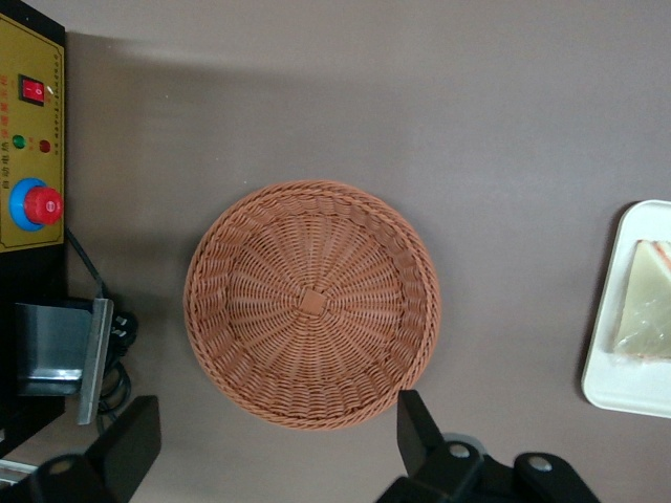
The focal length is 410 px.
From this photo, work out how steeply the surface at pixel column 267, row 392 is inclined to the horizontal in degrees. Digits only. 56
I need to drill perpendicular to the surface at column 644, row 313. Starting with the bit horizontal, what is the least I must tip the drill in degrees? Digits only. 89
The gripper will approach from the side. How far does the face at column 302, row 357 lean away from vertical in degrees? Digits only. 86
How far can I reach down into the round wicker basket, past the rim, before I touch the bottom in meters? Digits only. 0.045
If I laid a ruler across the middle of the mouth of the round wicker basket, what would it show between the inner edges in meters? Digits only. 0.272
